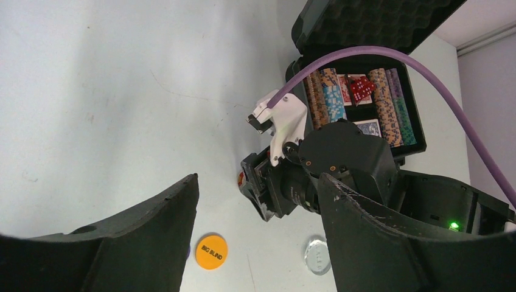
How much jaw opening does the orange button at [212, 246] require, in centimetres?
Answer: 4.6 centimetres
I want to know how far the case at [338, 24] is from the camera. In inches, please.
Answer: 17.2 inches
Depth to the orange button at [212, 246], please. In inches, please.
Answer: 14.9 inches
